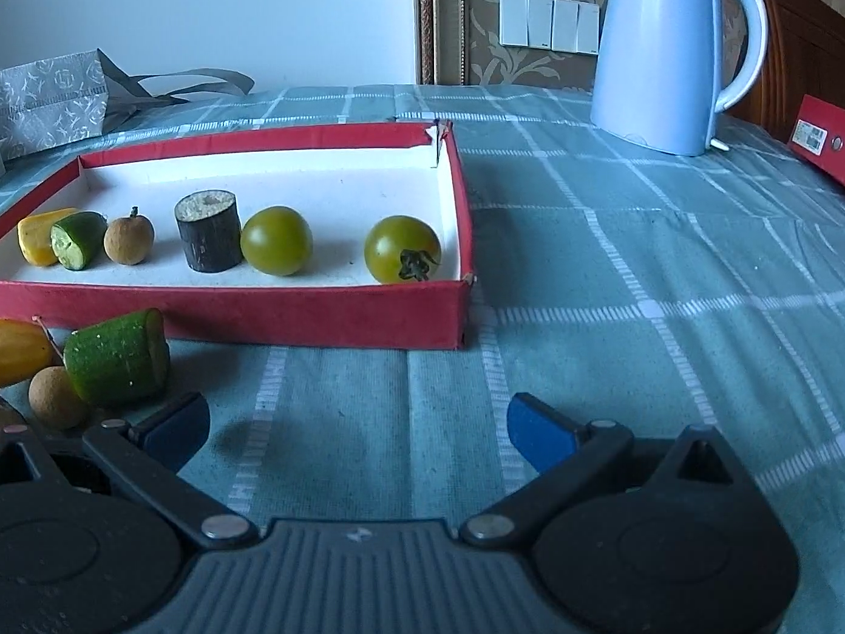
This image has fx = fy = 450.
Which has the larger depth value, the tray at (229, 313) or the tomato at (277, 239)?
The farther one is the tomato.
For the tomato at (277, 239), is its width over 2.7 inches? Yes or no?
no
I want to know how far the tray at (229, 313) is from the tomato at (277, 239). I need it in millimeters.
I get 51 millimeters.
